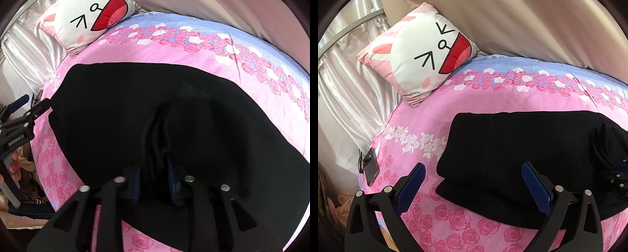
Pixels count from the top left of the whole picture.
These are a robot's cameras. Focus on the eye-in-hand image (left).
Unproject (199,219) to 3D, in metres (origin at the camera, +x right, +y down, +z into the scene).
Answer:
(0.022, 0.046, 0.041)

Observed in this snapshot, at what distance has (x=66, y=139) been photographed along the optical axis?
179 mm

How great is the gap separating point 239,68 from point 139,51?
21.7 cm

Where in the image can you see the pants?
(120, 108)

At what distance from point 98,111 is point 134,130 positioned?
71 mm

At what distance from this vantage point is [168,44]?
0.731ft

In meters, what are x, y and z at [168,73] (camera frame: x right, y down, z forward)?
(0.019, -0.072, 0.152)

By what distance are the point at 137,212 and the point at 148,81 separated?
169mm

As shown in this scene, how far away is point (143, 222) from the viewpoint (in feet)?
0.352

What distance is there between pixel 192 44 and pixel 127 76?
16.4 cm

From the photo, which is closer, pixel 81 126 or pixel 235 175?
pixel 235 175

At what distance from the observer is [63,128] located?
7.28 inches

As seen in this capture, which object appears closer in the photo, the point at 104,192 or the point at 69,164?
the point at 104,192

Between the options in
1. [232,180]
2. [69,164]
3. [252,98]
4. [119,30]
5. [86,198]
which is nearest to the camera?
[86,198]

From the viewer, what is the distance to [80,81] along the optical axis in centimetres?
20.4

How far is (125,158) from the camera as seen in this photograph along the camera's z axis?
14.1 centimetres

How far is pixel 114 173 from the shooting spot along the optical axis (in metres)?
0.140

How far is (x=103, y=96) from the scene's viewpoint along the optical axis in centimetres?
17.6
